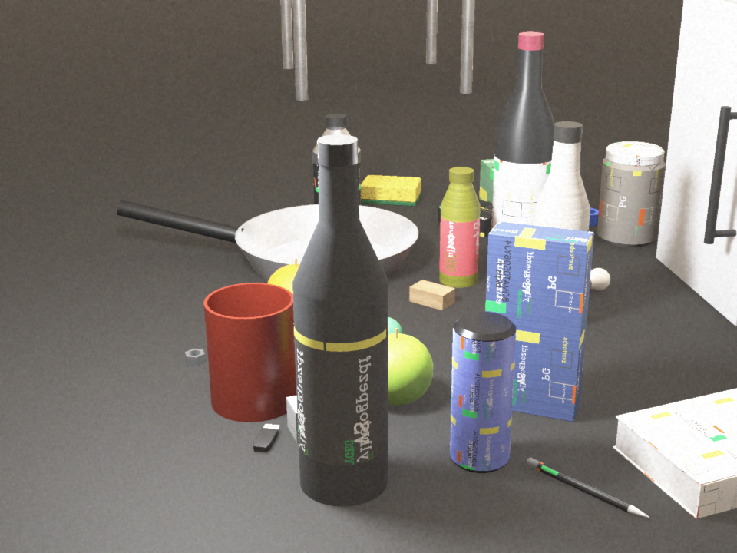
the sponge at pixel <391, 190> rearward offset from the mug at pixel <250, 351>: 0.63 m
more distant: the bottle at pixel <460, 230> or the pen at pixel <584, 487>: The bottle
Distance (point <385, 230>, the bottle at pixel <460, 230>): 0.18 m
point <31, 26> distance from lens: 3.34 m
nearer of point <385, 230> and point <441, 301>: Point <441, 301>
measured depth of point <334, 475>: 0.83 m
